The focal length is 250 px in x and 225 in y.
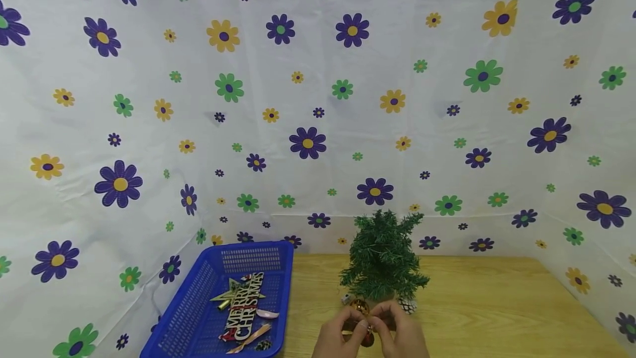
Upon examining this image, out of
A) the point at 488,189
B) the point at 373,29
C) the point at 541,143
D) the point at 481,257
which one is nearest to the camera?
the point at 373,29

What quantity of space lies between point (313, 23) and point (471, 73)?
1.185ft

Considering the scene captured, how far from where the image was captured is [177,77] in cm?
63.5

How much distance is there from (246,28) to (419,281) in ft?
2.341

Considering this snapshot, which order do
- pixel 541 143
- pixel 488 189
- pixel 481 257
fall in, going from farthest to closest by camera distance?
pixel 481 257 > pixel 488 189 > pixel 541 143

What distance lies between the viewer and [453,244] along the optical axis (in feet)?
2.489

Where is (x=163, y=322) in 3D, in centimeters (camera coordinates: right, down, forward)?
(-32.8, 33.9, 55.5)

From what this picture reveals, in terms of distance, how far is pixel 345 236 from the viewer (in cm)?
79.8

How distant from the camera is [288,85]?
0.603 metres

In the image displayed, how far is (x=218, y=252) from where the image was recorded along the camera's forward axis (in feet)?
2.535

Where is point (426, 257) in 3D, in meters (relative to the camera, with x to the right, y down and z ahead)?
(0.345, 0.276, 0.792)

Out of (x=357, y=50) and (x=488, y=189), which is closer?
(x=357, y=50)

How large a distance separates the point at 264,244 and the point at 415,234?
18.06 inches

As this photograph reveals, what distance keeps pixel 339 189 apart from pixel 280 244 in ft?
0.862

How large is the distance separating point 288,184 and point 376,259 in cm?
32.8

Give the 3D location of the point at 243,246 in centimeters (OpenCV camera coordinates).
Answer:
(-22.2, 22.5, 77.1)

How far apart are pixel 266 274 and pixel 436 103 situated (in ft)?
2.296

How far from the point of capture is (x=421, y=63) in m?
0.543

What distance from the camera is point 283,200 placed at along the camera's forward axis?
29.93 inches

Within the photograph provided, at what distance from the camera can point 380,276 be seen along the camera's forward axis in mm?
565

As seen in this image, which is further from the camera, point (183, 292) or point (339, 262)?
point (339, 262)

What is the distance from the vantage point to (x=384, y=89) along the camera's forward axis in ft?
1.887

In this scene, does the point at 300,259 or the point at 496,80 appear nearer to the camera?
the point at 496,80
